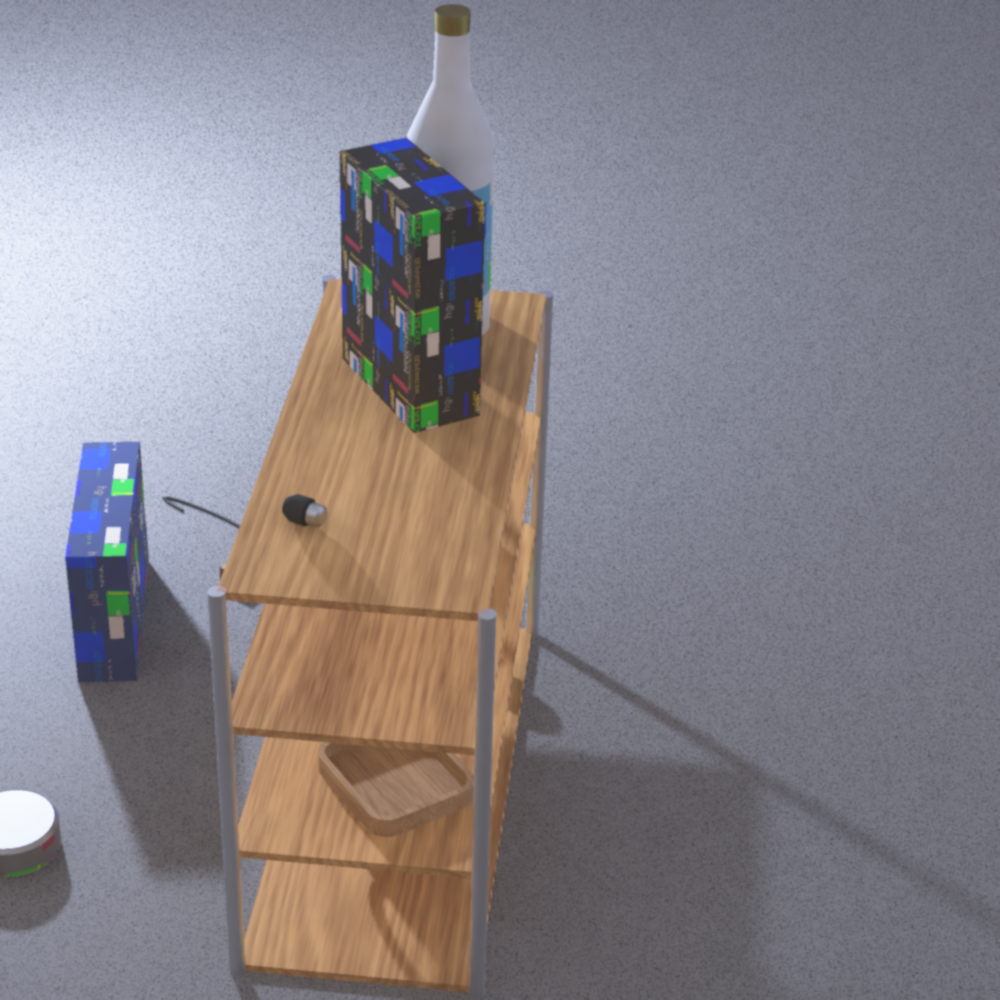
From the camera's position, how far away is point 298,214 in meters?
3.10

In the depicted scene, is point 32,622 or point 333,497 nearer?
point 333,497

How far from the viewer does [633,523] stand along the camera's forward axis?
2.48 m

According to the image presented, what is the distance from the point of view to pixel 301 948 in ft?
6.28

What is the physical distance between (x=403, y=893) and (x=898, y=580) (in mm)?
725

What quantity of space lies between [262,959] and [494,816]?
10.78 inches

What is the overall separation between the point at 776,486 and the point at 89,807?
2.976 ft

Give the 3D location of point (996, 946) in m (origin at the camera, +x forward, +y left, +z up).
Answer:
(1.948, -0.437, -0.393)

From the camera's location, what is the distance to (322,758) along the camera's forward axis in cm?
189.3

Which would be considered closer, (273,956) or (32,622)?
(273,956)

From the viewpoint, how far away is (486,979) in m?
1.90

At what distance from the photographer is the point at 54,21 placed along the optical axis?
3.67 meters

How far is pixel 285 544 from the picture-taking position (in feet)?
5.68

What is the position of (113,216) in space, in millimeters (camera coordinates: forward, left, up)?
(3083, 539, 395)

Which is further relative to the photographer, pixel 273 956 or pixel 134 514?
pixel 134 514

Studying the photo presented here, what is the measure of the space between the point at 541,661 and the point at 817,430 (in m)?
0.57

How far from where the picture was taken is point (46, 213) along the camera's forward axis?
10.124 ft
